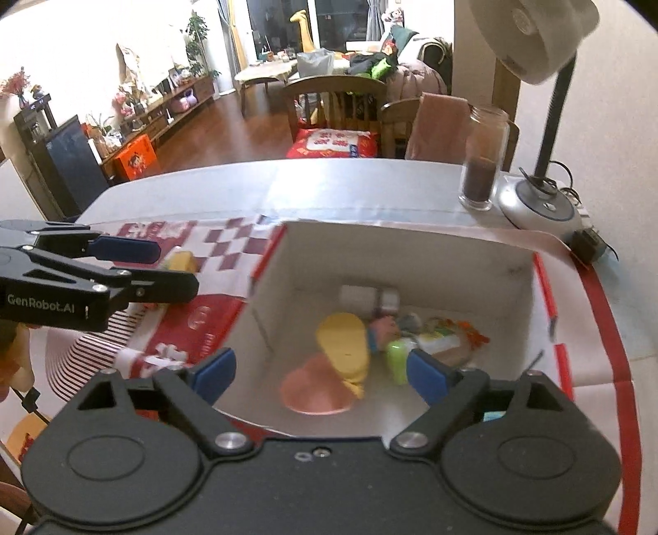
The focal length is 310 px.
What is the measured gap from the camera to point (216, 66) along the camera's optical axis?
141.71 inches

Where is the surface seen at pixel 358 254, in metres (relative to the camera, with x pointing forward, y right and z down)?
(0.330, 0.038, -0.029)

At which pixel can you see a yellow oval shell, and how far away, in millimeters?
[344,343], 287 millimeters

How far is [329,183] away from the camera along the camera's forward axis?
557 mm

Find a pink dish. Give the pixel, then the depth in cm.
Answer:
[312,395], 27.7 cm

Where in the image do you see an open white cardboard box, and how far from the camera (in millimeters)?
[411,263], 318 millimeters

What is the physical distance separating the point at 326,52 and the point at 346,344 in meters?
2.603

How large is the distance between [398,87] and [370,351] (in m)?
1.736

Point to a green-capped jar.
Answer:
(427, 349)

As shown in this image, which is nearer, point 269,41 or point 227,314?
point 227,314

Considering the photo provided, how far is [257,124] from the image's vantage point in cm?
279.8

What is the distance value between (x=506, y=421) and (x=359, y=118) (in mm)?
1885

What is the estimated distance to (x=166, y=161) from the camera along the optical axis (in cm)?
255.6

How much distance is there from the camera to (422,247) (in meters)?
0.304

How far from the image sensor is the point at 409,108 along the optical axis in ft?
2.691

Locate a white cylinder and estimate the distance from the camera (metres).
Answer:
[358, 295], 0.329 metres

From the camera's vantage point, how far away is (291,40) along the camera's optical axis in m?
3.529

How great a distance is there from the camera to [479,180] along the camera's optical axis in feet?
1.428

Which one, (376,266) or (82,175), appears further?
(82,175)

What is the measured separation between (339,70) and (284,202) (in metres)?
2.252

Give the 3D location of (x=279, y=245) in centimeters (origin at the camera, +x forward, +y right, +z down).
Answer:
(31.7, -4.5, -3.8)

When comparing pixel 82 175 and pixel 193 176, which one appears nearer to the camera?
pixel 193 176
